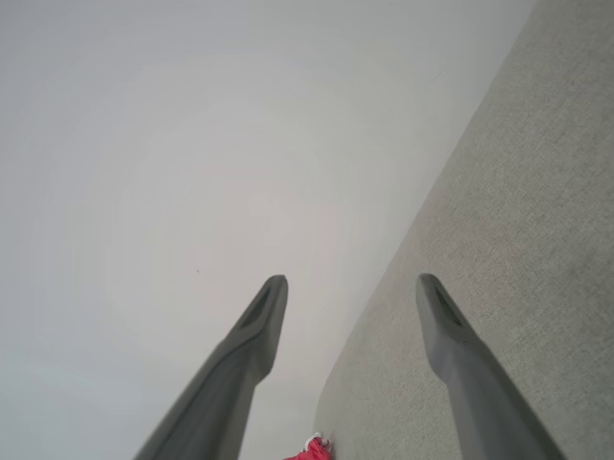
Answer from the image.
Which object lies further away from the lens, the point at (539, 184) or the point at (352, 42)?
The point at (352, 42)
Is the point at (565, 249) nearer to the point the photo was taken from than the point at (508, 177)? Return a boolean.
True
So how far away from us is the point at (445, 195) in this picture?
Approx. 33.0 centimeters
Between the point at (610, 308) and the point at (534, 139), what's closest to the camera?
The point at (610, 308)
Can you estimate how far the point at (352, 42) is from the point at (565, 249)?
Approx. 40.9 centimeters
